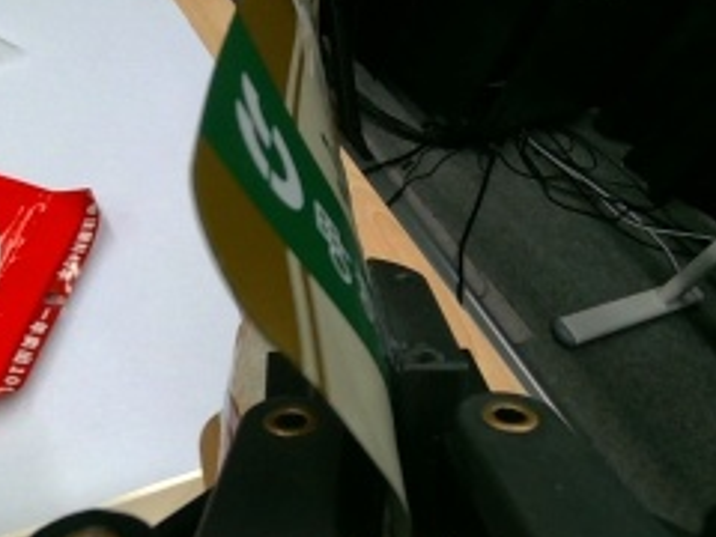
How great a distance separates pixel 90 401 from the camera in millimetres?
316

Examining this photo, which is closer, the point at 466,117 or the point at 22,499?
the point at 22,499

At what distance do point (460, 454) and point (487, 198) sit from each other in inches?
67.56

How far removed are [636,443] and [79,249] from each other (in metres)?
1.325

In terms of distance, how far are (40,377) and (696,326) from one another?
1729mm

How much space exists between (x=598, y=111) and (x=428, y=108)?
2.278 feet

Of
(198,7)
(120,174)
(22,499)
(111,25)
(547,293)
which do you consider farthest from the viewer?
(547,293)

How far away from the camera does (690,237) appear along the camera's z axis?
189.7 centimetres

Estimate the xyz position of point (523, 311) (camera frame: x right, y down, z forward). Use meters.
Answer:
(0.374, 0.099, 1.517)

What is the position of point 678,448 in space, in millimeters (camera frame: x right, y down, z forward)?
(674, 382, 1425)

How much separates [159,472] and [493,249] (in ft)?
4.558

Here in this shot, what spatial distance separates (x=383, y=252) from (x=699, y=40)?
172.0cm

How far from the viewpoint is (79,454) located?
297mm

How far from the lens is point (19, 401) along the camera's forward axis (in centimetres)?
30.2

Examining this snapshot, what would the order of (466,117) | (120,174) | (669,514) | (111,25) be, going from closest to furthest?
(120,174) < (111,25) < (669,514) < (466,117)

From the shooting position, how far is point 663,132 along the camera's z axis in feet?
6.508

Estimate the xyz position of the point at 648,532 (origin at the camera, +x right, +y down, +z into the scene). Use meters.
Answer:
(0.024, 0.022, 0.055)

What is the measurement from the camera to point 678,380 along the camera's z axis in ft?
5.118

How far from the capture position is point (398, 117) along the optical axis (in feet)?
5.918

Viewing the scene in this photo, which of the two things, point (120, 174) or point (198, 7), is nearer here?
point (120, 174)

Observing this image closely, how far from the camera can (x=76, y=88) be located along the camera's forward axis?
1.488 ft

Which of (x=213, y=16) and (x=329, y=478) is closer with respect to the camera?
(x=329, y=478)

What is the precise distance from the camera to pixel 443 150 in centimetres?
180.5
